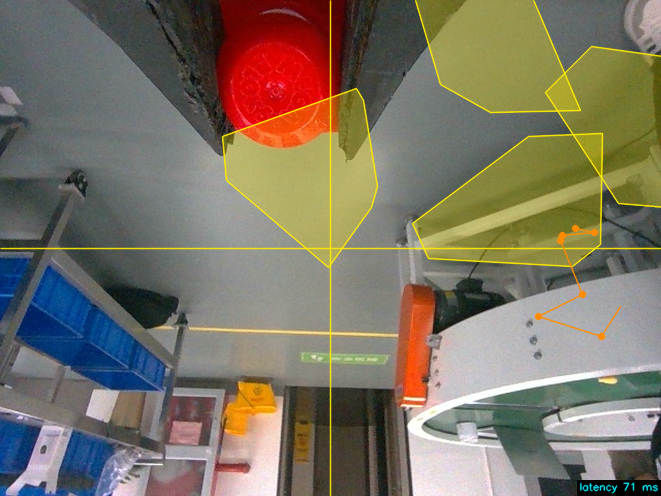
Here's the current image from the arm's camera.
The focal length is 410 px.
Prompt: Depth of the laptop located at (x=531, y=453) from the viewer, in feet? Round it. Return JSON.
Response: {"estimate_ft": 6}

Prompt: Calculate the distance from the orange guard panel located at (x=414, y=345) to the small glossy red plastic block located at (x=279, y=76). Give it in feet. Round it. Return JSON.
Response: {"estimate_ft": 5}

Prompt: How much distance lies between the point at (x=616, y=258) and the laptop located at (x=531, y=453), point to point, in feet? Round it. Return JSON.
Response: {"estimate_ft": 3}

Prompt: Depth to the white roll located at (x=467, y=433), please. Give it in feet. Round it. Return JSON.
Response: {"estimate_ft": 6}

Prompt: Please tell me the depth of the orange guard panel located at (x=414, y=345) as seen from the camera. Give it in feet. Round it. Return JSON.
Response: {"estimate_ft": 5}

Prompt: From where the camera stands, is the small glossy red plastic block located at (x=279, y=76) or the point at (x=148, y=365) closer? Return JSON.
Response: {"estimate": "small glossy red plastic block located at (x=279, y=76)"}

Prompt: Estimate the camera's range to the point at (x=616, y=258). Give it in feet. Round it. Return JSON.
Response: {"estimate_ft": 7}

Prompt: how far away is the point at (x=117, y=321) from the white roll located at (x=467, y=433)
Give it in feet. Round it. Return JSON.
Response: {"estimate_ft": 6}

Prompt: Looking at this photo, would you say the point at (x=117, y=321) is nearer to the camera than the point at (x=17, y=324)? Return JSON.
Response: {"estimate": false}

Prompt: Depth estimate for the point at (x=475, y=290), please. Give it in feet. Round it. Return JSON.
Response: {"estimate_ft": 5}

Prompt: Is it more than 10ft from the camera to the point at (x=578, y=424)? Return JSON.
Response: {"estimate": false}

